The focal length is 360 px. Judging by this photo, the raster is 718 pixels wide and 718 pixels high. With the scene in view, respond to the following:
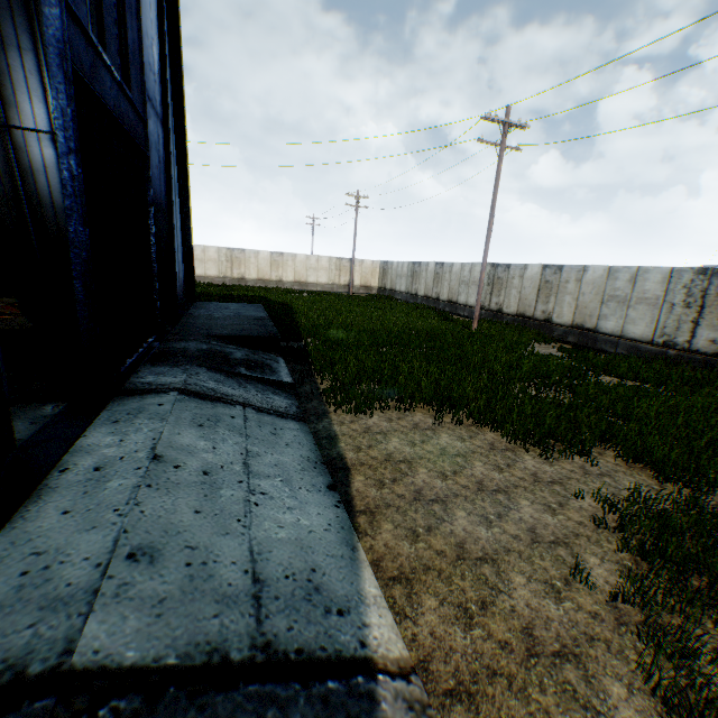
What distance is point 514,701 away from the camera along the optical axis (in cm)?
254

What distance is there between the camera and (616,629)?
10.3 ft

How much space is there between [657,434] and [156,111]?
1482cm

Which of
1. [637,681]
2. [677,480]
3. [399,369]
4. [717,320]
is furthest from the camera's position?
[717,320]

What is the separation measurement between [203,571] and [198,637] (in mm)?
537

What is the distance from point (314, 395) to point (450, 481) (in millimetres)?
3885

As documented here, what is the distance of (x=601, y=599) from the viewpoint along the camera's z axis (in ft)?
11.2

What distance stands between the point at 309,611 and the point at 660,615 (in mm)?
3225

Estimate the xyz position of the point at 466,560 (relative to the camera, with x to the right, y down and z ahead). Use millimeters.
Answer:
(1124, 2112, 3766)

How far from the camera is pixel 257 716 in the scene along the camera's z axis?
2039 mm

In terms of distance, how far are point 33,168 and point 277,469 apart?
54.2ft

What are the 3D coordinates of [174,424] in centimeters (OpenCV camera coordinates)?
(-248, 88, 482)

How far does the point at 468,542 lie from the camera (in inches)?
158

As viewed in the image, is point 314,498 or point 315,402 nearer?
point 314,498

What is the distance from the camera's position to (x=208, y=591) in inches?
105

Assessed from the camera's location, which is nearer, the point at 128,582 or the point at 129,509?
the point at 128,582

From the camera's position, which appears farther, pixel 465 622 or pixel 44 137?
pixel 44 137

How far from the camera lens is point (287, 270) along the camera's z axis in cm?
3703

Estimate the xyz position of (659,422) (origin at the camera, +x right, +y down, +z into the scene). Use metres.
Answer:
(6.34, 1.34, 7.59)

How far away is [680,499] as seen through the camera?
4.76 m

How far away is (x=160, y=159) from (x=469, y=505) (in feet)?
41.6

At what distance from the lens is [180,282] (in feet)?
48.6

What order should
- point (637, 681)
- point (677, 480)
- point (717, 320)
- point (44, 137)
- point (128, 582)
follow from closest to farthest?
point (128, 582) < point (637, 681) < point (677, 480) < point (717, 320) < point (44, 137)
